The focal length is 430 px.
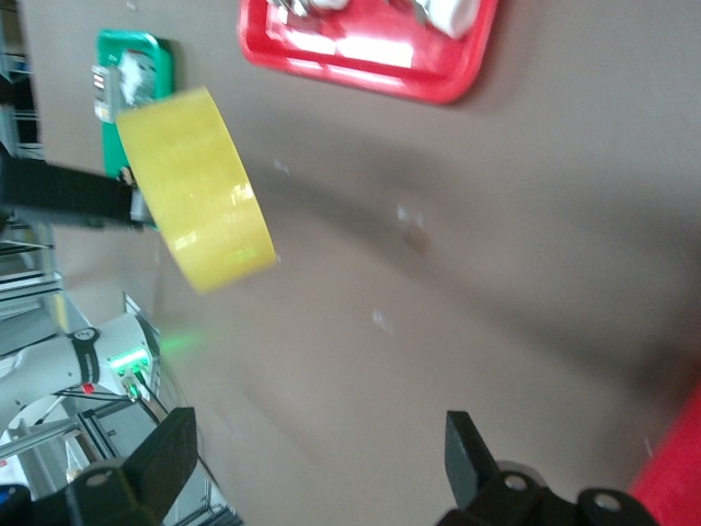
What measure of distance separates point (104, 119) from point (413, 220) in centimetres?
67.6

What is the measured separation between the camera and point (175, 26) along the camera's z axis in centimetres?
66.3

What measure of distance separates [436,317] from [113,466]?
361 mm

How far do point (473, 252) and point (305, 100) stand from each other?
10.79 inches

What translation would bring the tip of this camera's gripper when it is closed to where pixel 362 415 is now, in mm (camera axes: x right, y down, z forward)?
(22, 138, 389)

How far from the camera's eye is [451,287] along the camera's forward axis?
42.4 centimetres

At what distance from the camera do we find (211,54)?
61.3 cm

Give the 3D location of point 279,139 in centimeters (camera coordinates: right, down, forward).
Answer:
(-9.6, -16.3, 55.1)

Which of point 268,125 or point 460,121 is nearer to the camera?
point 460,121

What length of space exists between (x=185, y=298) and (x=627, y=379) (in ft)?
2.43

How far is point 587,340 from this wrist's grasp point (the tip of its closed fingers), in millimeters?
274

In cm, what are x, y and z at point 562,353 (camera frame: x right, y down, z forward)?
(18.0, 7.6, 36.3)

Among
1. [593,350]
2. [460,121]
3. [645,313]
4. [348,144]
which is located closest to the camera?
[645,313]

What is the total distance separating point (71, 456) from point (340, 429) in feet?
5.34

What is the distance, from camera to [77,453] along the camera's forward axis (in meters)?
1.66

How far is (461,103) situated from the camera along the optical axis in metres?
0.38

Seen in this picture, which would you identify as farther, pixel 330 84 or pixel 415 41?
pixel 330 84

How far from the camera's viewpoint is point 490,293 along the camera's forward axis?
1.306 feet

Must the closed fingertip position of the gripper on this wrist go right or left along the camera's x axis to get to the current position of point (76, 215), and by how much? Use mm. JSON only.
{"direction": "left", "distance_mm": 223}

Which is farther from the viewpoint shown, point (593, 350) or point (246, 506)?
point (246, 506)

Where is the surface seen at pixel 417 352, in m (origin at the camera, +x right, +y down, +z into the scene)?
(0.072, 0.097, 0.470)

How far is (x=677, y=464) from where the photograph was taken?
294mm

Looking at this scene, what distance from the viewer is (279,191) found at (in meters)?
0.57

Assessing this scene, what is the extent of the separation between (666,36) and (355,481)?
1.924 feet

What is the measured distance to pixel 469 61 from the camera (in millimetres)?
338

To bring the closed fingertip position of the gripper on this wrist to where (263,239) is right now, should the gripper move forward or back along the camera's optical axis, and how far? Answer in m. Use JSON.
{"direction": "forward", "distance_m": 0.127}

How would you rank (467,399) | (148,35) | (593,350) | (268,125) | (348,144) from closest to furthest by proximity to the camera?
(593,350), (467,399), (348,144), (268,125), (148,35)
